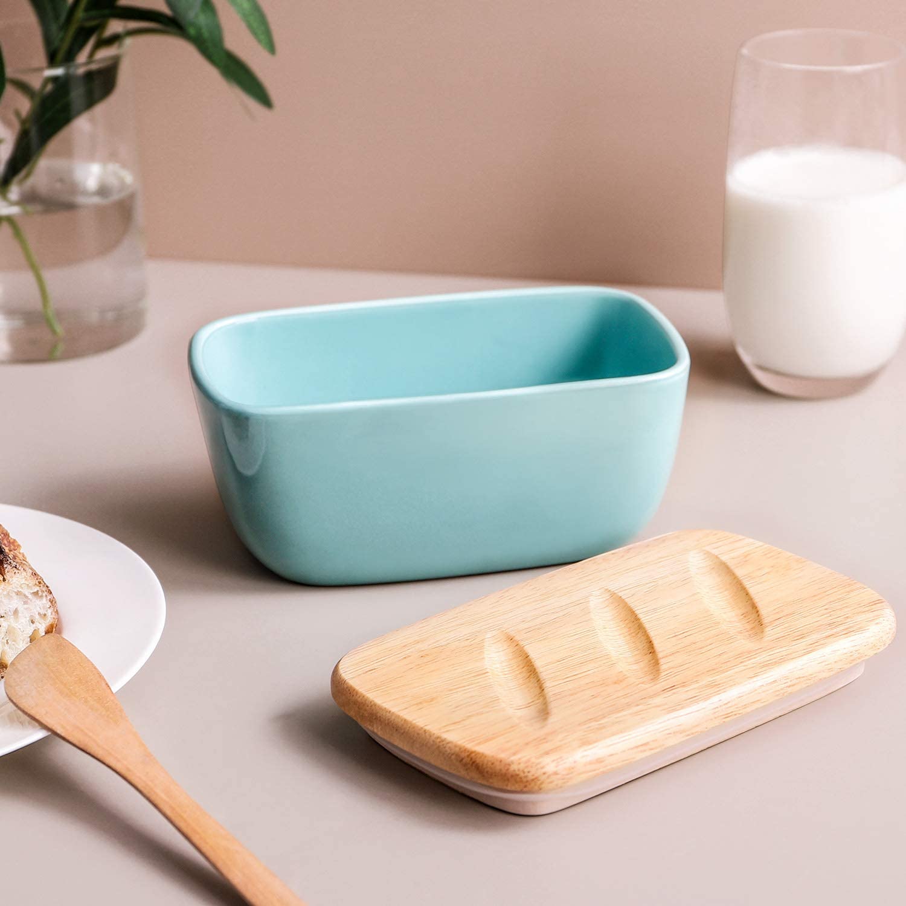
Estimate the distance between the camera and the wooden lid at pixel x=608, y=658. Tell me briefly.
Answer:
Estimated at 55.2 centimeters.
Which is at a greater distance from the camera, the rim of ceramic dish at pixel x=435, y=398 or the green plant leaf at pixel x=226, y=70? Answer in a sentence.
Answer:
I think the green plant leaf.
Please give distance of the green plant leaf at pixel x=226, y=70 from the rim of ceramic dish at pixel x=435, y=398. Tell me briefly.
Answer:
About 23.3 centimeters, straight-line.
